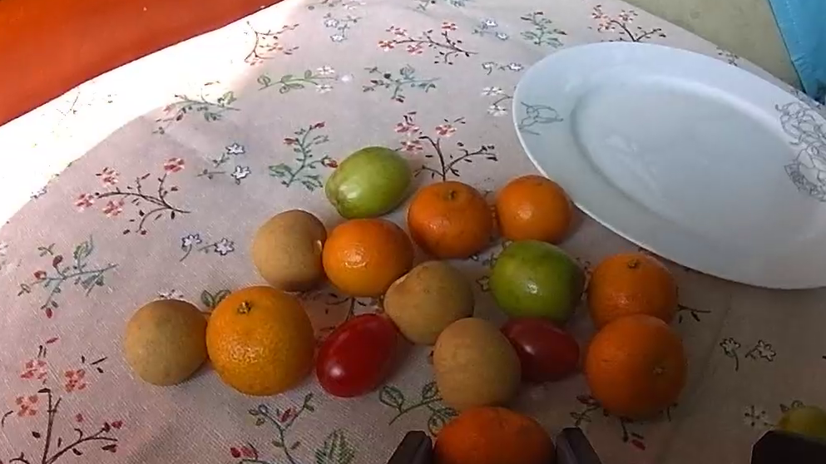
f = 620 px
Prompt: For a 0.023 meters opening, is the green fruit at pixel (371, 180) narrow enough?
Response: nope

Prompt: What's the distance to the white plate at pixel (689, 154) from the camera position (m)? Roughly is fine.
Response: 0.31

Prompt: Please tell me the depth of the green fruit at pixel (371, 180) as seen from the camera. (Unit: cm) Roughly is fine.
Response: 23

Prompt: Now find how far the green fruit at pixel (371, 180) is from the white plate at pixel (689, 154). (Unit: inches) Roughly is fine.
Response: 7

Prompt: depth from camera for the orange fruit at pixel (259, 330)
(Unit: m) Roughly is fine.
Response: 0.17

